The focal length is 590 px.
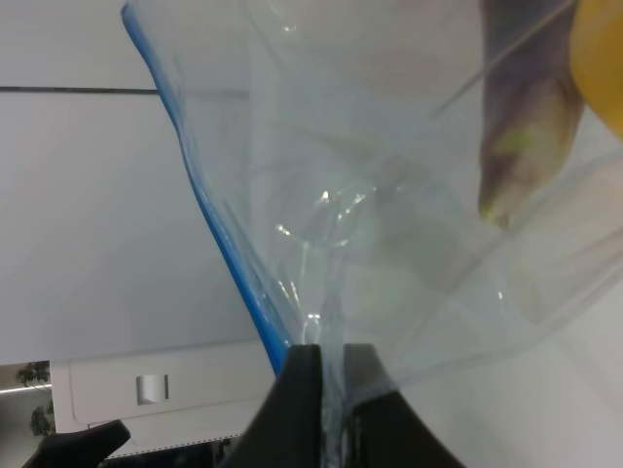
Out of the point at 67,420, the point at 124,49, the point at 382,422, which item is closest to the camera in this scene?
the point at 382,422

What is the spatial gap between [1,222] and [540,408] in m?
0.59

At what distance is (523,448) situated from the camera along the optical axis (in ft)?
0.97

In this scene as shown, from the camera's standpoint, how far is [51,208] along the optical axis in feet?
2.18

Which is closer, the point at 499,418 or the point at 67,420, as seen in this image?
the point at 499,418

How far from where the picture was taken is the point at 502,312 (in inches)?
12.08

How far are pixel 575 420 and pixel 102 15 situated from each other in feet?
1.80

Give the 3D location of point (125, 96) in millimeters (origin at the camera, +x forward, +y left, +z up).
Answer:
(635, 200, 147)

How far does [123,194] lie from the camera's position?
681 millimetres

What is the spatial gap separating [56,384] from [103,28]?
3.009 feet

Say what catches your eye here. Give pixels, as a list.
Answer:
- blue strip (229, 254)
- bag (389, 225)

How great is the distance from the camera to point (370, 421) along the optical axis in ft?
0.29

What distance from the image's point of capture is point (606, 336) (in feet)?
0.82

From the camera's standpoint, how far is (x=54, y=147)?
636 mm

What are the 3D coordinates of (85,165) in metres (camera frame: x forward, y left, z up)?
(0.654, 0.250, 0.076)

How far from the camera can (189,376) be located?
4.449 feet

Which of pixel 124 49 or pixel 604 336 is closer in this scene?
pixel 604 336

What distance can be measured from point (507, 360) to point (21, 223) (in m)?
0.56
